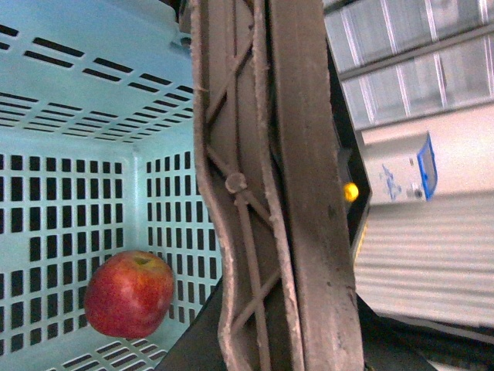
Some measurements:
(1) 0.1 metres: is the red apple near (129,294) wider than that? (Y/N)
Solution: N
